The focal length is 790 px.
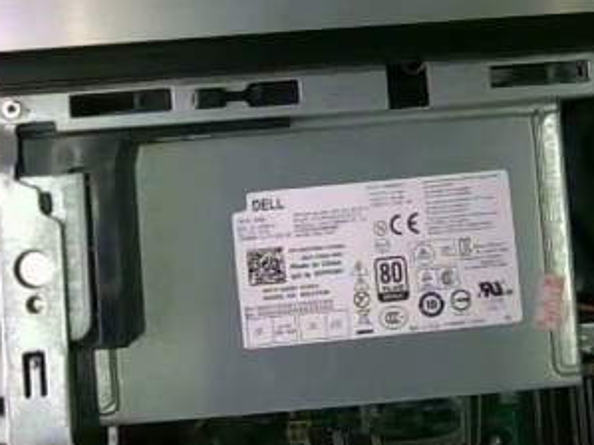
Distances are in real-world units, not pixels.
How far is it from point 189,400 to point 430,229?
0.265 feet

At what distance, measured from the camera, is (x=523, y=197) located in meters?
0.219

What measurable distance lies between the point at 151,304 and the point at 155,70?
0.208 ft

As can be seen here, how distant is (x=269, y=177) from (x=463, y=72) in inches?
2.35

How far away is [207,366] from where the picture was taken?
0.712ft

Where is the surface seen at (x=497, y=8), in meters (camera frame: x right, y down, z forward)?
(0.098, -0.104, 0.378)

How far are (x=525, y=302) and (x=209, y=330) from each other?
0.287ft

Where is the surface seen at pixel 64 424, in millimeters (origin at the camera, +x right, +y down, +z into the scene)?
(-59, 51, 201)

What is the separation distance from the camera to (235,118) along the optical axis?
20.6cm

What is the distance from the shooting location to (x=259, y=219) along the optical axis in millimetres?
216

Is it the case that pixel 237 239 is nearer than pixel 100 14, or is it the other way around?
pixel 237 239

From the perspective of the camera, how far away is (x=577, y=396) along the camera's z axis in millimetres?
358

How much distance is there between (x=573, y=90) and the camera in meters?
0.210

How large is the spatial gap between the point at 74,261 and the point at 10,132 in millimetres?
38

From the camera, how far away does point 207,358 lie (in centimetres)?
21.7

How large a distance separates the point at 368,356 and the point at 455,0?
222 millimetres

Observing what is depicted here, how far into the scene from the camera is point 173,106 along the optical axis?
0.674ft

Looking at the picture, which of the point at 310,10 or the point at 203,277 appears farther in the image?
the point at 310,10

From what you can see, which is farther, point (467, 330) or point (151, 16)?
point (151, 16)

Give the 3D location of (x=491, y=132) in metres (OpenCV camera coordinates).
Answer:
(0.054, -0.025, 0.218)

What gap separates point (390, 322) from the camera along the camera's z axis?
21.9 centimetres
